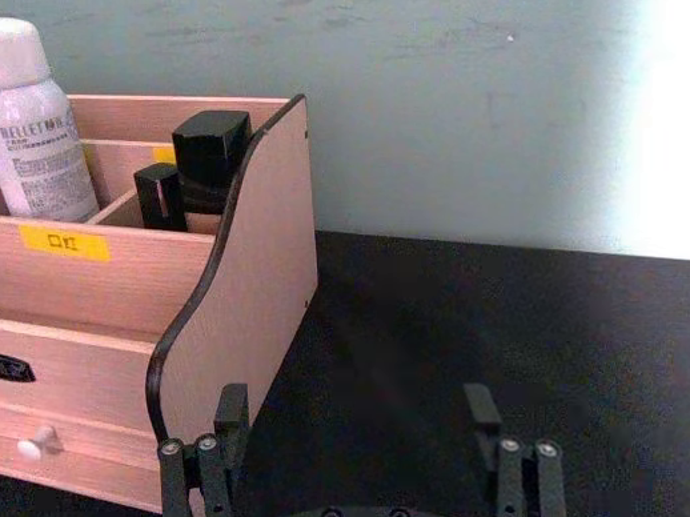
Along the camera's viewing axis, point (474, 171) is 40.5 centimeters out.
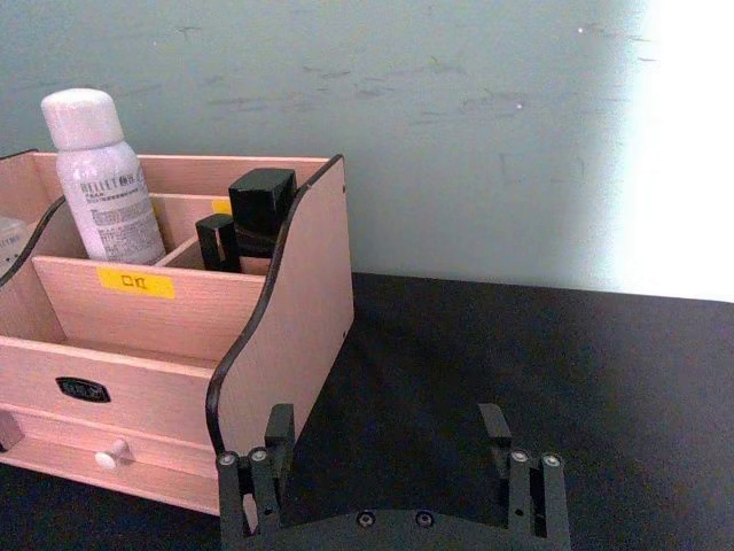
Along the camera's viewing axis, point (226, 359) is 19.0 centimeters out.
